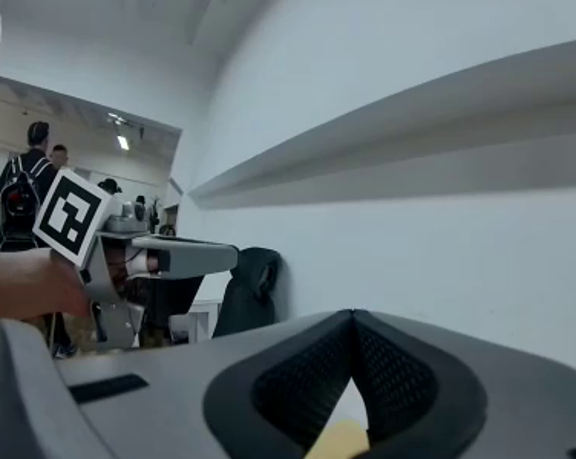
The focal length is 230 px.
Looking through the camera, the spot at (440, 104) is about 12.4 in away.
The z-distance from the camera to the spot at (379, 14) is 14.7 in.
Seen from the camera, the spot at (229, 253) lies at a depth of 9.7 in.
The spot at (426, 366) lies at roughly 2.4 in from the camera.
Relative to the camera, the spot at (460, 346) sits at a depth of 2.5 in.
The camera sees the spot at (271, 152) at a depth of 29.7 in.
The depth of the spot at (172, 231) is 92.2 in.
The spot at (379, 14) lies at a distance from the spot at (426, 366) of about 25.5 in.
